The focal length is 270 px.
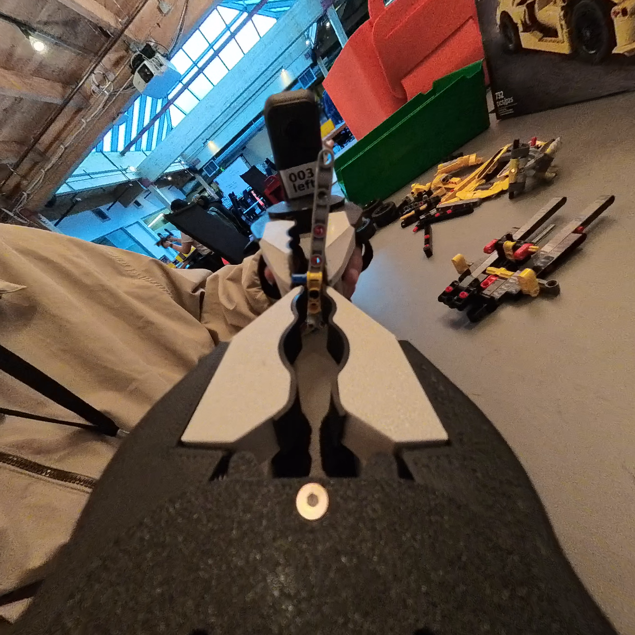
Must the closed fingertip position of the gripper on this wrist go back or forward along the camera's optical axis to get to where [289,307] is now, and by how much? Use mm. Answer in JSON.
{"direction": "back", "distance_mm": 38}

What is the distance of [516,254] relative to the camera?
20.9 centimetres

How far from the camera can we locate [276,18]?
4797 mm

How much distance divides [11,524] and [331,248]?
1.008ft

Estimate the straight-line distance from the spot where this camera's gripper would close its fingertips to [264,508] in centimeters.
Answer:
11.5

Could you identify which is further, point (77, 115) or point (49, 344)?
point (77, 115)

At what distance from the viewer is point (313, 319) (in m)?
0.145

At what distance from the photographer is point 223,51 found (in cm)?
490.5

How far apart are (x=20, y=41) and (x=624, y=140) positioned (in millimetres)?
5175

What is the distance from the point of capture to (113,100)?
12.388ft

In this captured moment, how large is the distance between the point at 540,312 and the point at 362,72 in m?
0.728

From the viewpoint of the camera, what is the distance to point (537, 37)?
35.8 centimetres

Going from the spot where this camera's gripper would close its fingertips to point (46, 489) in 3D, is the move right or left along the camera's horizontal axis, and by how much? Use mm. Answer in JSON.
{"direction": "left", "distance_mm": 222}

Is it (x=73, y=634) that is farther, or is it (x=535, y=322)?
(x=535, y=322)

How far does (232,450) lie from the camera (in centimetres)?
6.3

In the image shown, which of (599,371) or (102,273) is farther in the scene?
(102,273)

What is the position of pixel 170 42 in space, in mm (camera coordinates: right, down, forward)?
(-2055, -3848, 3732)

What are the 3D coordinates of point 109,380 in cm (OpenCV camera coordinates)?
(-22.8, 6.9, 29.2)

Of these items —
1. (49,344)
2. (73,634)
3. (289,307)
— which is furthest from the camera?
(49,344)

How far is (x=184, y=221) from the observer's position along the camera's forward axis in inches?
48.22

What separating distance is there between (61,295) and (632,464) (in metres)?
0.475

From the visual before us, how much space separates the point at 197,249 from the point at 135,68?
2531 mm

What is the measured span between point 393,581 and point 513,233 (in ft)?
0.963

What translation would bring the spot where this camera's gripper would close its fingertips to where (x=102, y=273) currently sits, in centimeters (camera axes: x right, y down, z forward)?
(-28.5, -4.4, 20.2)

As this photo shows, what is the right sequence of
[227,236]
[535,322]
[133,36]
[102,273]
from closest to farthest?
[535,322]
[102,273]
[227,236]
[133,36]

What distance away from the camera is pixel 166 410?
71mm

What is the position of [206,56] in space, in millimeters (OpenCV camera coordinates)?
(-2021, -4763, 4866)
